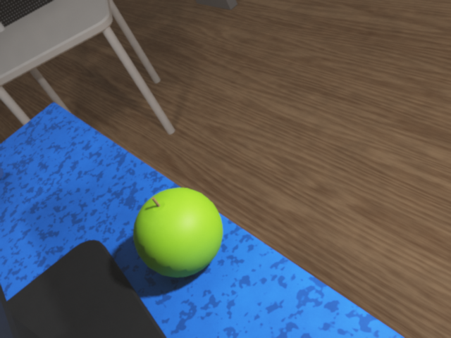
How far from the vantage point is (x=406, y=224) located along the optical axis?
48.00 inches

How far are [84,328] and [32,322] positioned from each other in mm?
66

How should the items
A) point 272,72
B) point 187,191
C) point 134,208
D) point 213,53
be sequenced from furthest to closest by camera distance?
point 213,53 → point 272,72 → point 134,208 → point 187,191

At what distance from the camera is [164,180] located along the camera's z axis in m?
0.592

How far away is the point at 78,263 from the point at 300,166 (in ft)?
3.350

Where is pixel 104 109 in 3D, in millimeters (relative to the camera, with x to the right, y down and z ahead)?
(-491, -242, 2183)

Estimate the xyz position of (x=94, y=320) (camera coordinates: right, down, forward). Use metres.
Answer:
(-0.117, 0.134, 0.477)

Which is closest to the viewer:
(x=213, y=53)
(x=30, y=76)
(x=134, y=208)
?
(x=134, y=208)

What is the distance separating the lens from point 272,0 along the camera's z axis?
2249 mm

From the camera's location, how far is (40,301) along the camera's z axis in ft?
1.715

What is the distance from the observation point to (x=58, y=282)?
1.740 ft

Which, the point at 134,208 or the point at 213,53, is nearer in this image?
the point at 134,208

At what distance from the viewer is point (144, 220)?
44.8cm

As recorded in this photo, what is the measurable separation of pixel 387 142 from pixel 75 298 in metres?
1.093

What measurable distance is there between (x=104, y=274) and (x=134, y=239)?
7.9 centimetres

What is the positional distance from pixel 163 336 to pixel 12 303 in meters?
0.192

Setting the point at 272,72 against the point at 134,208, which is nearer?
the point at 134,208

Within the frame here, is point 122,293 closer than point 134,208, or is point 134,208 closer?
point 122,293

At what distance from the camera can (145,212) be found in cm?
45.4

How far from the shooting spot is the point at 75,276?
527 millimetres

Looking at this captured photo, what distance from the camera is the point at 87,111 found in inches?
87.91

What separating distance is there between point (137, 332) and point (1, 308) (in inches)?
4.26

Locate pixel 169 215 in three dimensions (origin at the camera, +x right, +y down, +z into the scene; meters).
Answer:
(-0.046, 0.038, 0.439)
